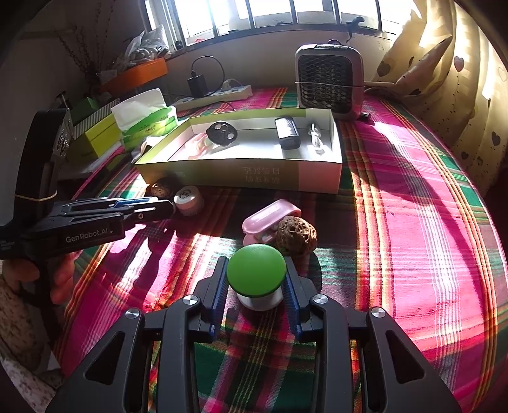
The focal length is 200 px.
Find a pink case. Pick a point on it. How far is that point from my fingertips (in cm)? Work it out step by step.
Where the fingertips would meet: pixel (253, 267), depth: about 12.9 cm
Pink case: pixel (260, 227), depth: about 13.5 cm
Forward = object depth - fingertip depth = 13.5 - 12.9 = 0.6 cm
Right of the fingertips: about 0.4 cm
Down from the fingertips: about -2.7 cm
Straight-line distance = sqrt(forward^2 + right^2 + down^2) = sqrt(0.6^2 + 0.4^2 + (-2.7)^2) = 2.8 cm
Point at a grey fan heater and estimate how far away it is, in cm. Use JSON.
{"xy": [329, 71], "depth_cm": 22.6}
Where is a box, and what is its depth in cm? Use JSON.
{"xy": [254, 161], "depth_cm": 16.9}
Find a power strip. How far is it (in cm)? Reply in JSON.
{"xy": [242, 92], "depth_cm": 44.4}
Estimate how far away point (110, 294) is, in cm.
13.9
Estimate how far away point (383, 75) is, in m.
0.349
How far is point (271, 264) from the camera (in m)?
0.104
